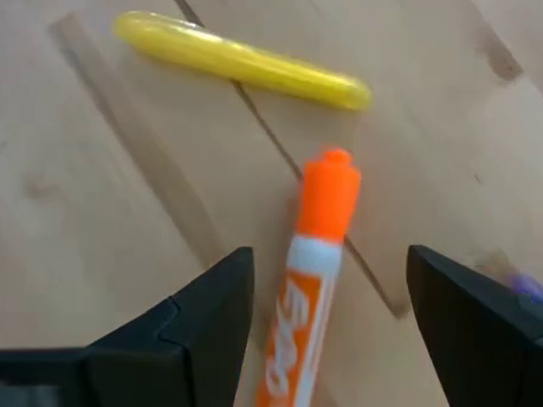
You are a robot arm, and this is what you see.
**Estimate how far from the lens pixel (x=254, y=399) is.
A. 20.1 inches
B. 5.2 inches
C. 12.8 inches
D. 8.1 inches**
B.

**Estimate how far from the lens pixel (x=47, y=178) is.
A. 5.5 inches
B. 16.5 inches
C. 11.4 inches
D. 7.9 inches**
A.

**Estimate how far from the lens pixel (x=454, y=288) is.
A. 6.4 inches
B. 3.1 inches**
B.

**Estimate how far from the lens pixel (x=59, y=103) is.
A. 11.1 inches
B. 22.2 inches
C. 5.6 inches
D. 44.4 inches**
C.

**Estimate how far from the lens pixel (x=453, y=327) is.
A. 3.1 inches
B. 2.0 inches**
A.

